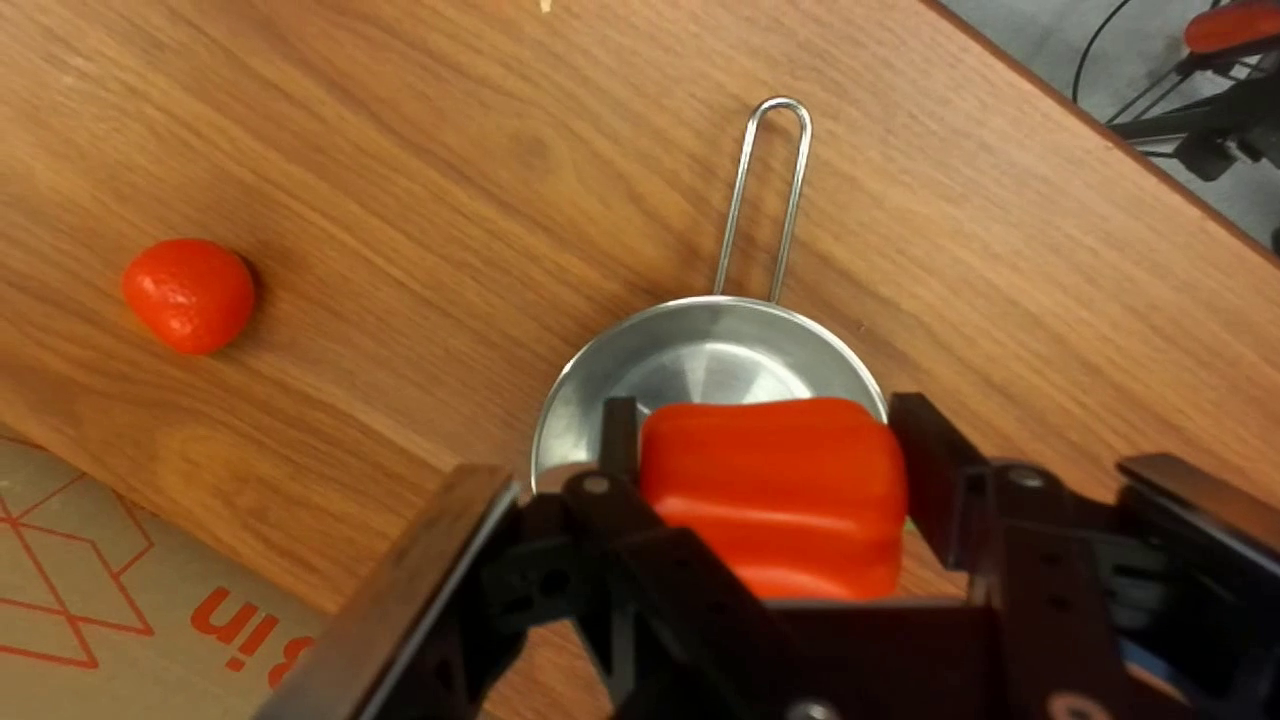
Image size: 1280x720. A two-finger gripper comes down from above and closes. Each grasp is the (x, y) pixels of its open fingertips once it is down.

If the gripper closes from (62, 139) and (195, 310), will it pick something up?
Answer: No

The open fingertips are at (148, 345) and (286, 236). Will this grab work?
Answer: Yes

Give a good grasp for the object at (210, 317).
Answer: [[184, 207], [242, 372]]

